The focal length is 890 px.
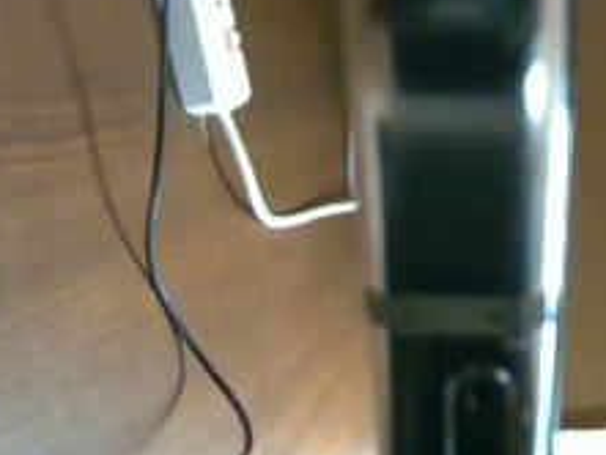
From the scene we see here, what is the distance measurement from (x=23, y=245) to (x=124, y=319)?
0.08 m

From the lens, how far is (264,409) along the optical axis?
0.65 metres

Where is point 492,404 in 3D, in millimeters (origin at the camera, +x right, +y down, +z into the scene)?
(13, 12, 59)

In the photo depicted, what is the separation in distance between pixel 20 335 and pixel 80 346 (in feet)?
0.14

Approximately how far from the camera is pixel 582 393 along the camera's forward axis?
971mm

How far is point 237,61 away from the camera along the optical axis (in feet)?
2.10

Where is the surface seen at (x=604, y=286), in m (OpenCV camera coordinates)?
(0.326, 0.065, 0.930)

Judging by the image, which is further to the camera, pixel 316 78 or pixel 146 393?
pixel 316 78

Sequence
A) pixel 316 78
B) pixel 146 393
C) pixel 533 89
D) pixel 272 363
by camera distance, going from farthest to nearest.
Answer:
pixel 316 78, pixel 272 363, pixel 146 393, pixel 533 89

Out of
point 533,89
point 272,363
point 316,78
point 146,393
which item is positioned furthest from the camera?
point 316,78

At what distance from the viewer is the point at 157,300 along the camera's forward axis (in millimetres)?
554

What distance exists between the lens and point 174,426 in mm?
549

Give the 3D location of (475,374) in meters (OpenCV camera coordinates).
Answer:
(0.011, 0.010, 0.058)

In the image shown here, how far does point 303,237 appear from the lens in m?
0.75

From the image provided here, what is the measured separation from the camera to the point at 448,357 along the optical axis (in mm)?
58

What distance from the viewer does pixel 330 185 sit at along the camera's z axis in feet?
2.72

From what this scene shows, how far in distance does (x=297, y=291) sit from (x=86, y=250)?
25.3 centimetres

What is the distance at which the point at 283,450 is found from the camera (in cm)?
66.8

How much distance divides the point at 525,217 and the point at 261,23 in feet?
2.34

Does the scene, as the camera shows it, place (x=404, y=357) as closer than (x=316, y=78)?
Yes

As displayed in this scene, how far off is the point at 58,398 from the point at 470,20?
1.459 ft

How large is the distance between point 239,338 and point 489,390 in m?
0.58

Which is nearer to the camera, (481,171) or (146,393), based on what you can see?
(481,171)
